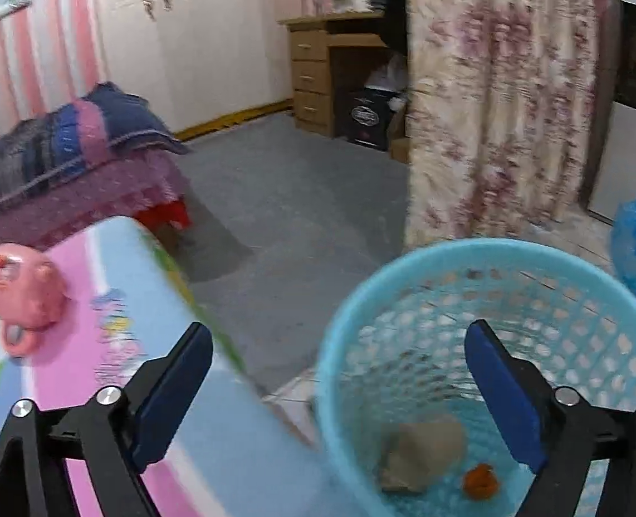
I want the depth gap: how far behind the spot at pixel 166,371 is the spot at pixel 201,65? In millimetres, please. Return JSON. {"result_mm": 1945}
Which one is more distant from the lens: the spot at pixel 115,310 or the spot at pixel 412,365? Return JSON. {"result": "spot at pixel 412,365"}
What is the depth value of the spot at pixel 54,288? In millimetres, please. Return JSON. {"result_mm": 244}
